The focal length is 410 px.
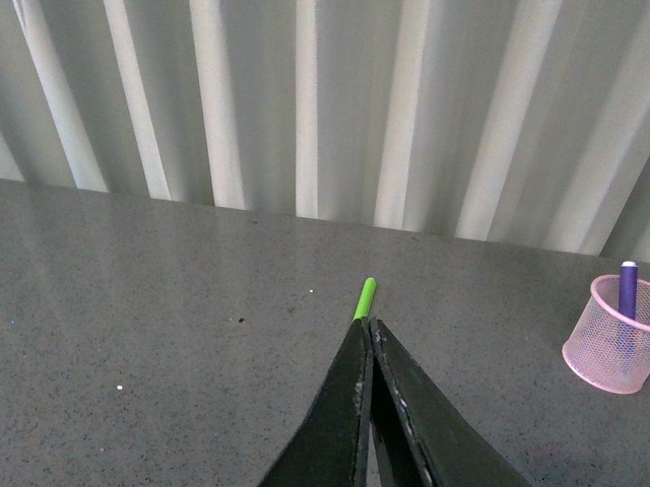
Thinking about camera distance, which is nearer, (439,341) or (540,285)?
(439,341)

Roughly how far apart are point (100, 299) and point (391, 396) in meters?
0.542

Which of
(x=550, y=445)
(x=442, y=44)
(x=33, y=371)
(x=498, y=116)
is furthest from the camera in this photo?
(x=498, y=116)

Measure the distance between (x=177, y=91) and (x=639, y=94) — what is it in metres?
0.689

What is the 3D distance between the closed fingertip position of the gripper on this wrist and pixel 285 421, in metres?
0.316

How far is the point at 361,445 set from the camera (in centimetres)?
6.1

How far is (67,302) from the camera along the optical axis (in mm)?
513

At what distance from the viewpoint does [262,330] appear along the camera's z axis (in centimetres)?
48.6

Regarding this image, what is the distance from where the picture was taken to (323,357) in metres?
0.451

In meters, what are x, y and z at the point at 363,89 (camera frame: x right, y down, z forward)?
(0.059, -0.244, 0.617)

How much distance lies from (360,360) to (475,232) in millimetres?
661

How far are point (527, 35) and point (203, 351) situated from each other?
55.6 cm

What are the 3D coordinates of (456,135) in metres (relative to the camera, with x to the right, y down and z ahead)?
(0.206, -0.178, 0.631)

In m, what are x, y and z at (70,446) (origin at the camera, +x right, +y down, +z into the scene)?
(-0.222, 0.173, 0.351)

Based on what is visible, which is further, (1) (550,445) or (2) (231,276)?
(2) (231,276)

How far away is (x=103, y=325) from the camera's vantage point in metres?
0.481

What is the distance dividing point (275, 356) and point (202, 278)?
18.5cm

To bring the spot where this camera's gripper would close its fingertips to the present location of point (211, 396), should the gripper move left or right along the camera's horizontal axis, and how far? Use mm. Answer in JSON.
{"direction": "left", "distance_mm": 121}

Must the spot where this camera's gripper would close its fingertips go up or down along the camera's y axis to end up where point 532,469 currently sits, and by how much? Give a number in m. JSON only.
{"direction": "down", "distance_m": 0.170}

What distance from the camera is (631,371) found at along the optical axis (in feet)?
1.343

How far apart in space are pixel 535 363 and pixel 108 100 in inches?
30.53

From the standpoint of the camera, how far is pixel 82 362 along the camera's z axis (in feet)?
1.417

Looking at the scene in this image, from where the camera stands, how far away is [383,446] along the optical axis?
3.17 inches

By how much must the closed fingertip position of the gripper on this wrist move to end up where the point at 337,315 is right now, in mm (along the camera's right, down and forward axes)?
(8, 62, 412)

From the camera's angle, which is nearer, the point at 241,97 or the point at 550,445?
the point at 550,445

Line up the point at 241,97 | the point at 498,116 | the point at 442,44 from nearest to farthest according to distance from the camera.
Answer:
1. the point at 442,44
2. the point at 498,116
3. the point at 241,97

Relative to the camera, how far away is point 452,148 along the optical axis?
0.641 metres
